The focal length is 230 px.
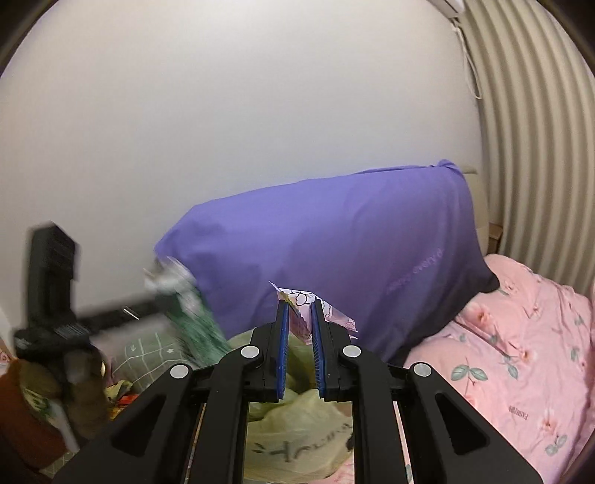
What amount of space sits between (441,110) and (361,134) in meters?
0.63

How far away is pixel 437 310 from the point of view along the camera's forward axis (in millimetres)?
656

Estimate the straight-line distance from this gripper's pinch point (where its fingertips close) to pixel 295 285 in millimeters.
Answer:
280

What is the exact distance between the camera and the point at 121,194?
342 mm

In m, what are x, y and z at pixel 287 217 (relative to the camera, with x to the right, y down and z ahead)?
(-0.018, -0.062, 0.427)

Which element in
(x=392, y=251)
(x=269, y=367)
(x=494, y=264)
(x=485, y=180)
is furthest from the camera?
(x=485, y=180)

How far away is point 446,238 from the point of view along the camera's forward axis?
0.63m

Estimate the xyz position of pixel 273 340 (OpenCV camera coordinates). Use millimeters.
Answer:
(-10, 37, 90)

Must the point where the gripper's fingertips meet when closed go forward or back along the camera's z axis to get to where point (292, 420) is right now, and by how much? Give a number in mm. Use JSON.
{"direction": "forward", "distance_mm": 56}

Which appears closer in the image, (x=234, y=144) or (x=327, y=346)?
(x=327, y=346)

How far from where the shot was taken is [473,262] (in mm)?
754

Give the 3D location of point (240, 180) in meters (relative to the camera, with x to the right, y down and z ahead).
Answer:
(-0.121, -0.147, 0.460)

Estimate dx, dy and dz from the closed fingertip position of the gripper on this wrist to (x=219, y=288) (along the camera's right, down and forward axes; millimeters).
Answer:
(-139, 31, 262)

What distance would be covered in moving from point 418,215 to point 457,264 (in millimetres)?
300

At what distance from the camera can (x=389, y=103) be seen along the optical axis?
607 mm

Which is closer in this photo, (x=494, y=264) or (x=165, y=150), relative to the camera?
(x=165, y=150)

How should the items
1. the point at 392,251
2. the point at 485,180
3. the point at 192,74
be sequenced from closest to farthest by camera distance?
the point at 192,74, the point at 392,251, the point at 485,180

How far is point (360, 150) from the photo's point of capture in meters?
0.59

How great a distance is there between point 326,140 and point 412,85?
539 millimetres

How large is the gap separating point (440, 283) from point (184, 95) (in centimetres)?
84.8

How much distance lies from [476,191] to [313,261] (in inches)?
44.00

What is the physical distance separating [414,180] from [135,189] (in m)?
0.74

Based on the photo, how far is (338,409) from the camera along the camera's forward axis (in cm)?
20.1

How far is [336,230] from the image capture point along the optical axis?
45.3 centimetres

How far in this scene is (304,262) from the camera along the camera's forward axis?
16.37 inches

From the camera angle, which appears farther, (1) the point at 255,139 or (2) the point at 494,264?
(2) the point at 494,264

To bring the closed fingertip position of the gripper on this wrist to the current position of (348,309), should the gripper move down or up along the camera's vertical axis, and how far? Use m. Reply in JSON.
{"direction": "down", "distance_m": 0.090}
